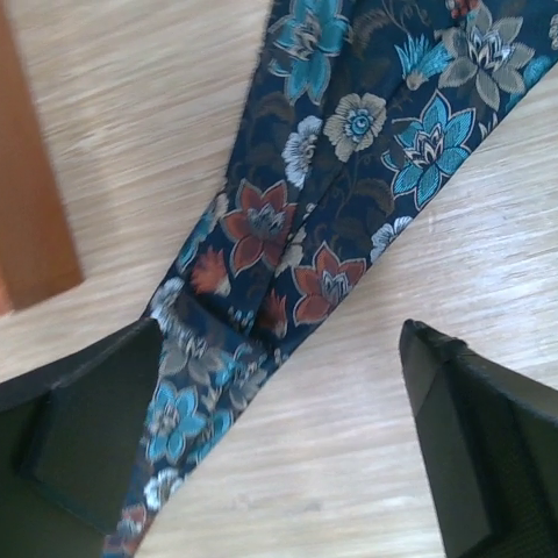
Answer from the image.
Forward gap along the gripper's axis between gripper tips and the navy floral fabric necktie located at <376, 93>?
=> 8.0 cm more.
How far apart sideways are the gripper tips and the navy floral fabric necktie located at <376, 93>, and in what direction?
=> Roughly 3.6 cm to the right.
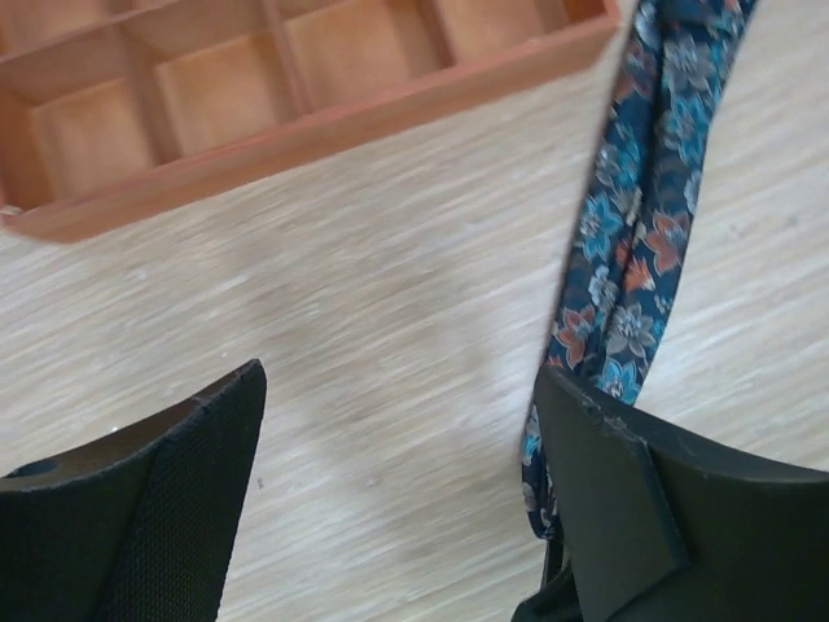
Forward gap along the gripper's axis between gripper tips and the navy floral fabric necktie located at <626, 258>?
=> 13.5 cm more.
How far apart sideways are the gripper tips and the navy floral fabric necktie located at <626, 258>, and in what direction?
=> Roughly 12.9 cm to the right.
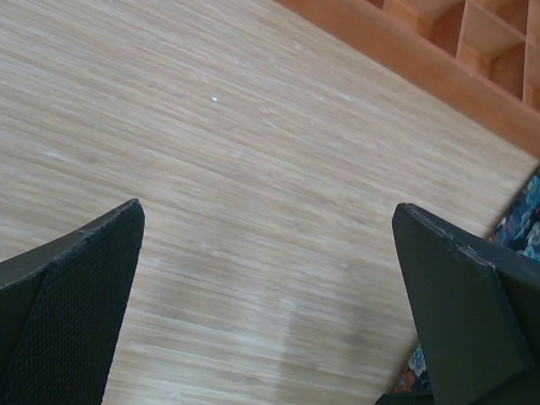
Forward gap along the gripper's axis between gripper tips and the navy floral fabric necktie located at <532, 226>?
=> 13.0 cm more.
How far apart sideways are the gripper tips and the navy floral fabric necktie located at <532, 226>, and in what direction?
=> Roughly 25.2 cm to the right.
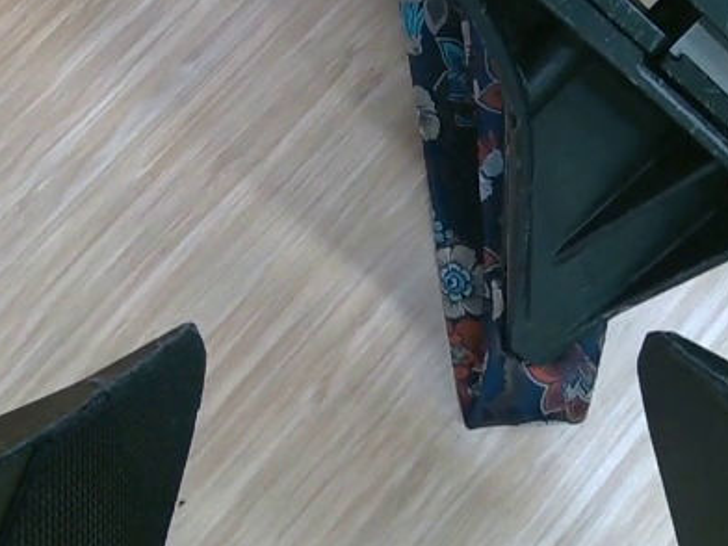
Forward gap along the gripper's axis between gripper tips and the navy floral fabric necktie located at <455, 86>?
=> 11.5 cm more.
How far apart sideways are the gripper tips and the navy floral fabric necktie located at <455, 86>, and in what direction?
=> Roughly 0.8 cm to the right.
